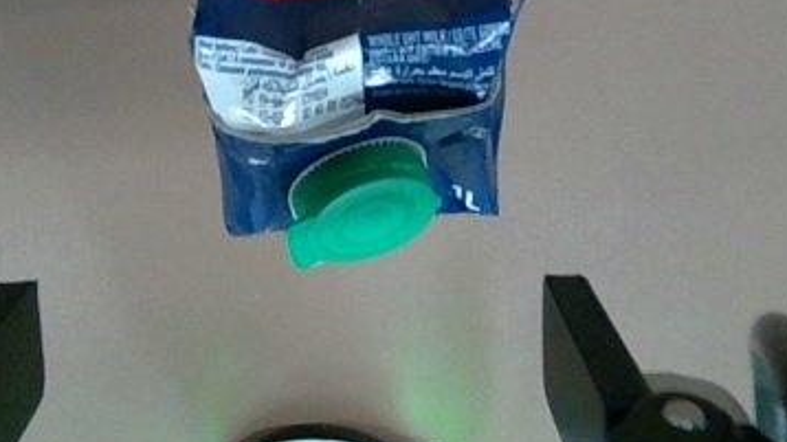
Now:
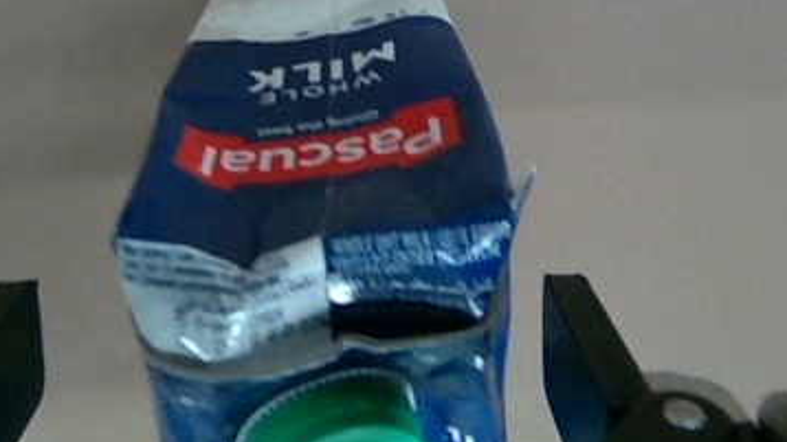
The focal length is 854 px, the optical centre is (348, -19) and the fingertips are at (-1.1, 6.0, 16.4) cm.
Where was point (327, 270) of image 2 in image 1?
[363, 59]
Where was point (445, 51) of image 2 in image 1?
out of view
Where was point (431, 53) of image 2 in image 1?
out of view
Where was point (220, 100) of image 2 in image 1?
out of view
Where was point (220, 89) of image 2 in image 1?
out of view
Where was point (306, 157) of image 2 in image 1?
out of view
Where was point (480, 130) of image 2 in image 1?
out of view
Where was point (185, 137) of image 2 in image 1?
out of view
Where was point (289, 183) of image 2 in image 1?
out of view
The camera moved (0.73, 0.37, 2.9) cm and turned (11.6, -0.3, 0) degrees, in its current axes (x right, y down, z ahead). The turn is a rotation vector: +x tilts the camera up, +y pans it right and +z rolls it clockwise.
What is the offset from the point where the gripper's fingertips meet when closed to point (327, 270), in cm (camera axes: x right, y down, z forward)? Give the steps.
Match in image 1: (363, 59)
Lens distortion: small
Corrected for the turn = (363, 59) rotated by (-11.6, 0.3, 0) degrees = (368, 239)
Disparity in x = 368 - 327 = 41 px
Pixels from centre = 368 - 348 = 20 px
Depth = (focal length · move right - pixels from centre · move ahead) / disparity = (854 · 0.73 - 20 · 2.9) / 41 = (623.42 - 58) / 41 = 565.42 / 41 = 13.8 cm
Right of the camera = (x - centre x) · depth / focal length = (327 - 348) · 13.8 / 854 = -0.3 cm
Down from the camera = (y - centre y) · depth / focal length = (270 - (-19)) · 13.8 / 854 = 4.7 cm
Offset = (right, down, depth) - fingertips = (-0.3, 4.7, 13.8) - (-1.1, 6.0, 16.4) = (0.8, -1.3, -2.6) cm
Between the fingers? maybe
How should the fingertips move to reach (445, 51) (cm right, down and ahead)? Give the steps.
Match in image 1: out of view, so can't triangulate
Depth by eye ≈ 20.5 cm
Right of the camera = (x - centre x) · depth / focal length = (445 - 348) · 20.5 / 854 = 2.3 cm
Down from the camera = (y - centre y) · depth / focal length = (51 - (-19)) · 20.5 / 854 = 1.7 cm
Offset = (right, down, depth) - fingertips = (2.3, 1.7, 20.5) - (-1.1, 6.0, 16.4) = (3.4, -4.3, 4.1) cm
Between the fingers? no
